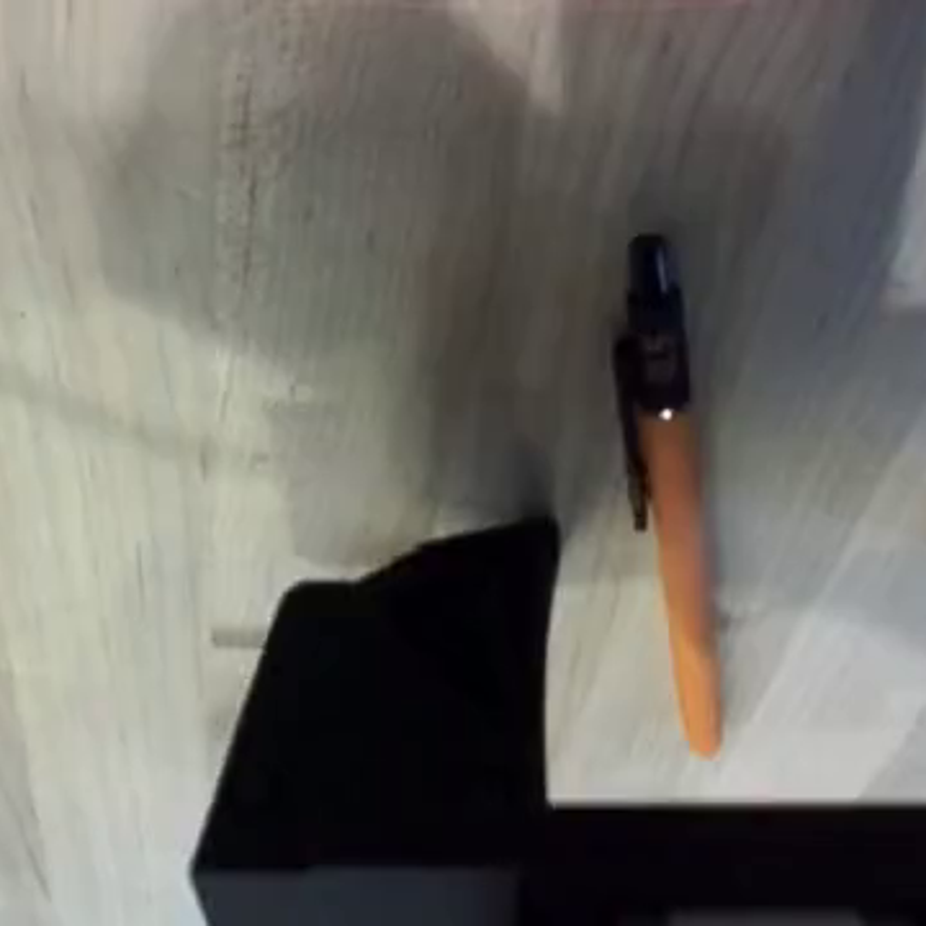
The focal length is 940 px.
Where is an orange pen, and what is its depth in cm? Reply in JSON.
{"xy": [652, 348], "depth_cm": 16.5}
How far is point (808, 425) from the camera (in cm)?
18.8
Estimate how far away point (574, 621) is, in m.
0.220
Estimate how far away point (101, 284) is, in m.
0.161
